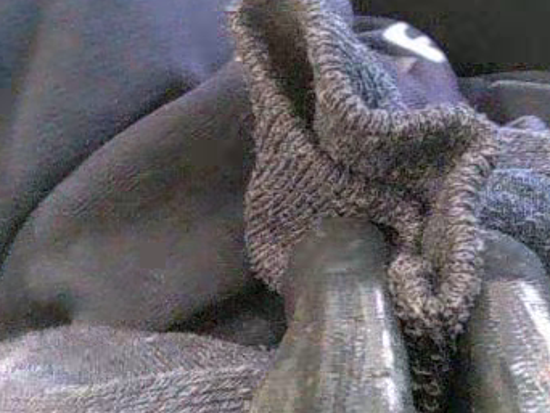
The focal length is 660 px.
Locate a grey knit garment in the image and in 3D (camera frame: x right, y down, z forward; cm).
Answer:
(370,150), at (1.3, -0.8, 8.8)

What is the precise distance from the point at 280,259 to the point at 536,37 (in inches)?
8.50

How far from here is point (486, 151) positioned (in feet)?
0.283

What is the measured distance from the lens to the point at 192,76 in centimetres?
13.3

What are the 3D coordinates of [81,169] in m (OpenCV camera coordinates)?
(-0.035, -0.007, 0.123)

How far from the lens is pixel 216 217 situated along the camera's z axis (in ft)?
0.398

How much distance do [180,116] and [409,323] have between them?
0.216ft

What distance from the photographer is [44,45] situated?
13.0cm

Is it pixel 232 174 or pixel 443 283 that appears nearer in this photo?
pixel 443 283

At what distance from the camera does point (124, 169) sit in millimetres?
121

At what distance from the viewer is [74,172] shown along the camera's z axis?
4.87 inches

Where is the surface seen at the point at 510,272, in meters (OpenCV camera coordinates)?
(0.027, 0.007, 0.072)

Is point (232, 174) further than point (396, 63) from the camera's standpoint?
No

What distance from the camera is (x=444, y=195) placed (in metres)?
0.085

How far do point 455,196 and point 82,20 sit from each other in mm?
85

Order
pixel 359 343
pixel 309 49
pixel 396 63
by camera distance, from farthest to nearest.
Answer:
pixel 396 63 → pixel 309 49 → pixel 359 343

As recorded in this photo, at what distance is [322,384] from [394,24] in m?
0.207

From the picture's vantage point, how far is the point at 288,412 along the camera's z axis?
6.1cm
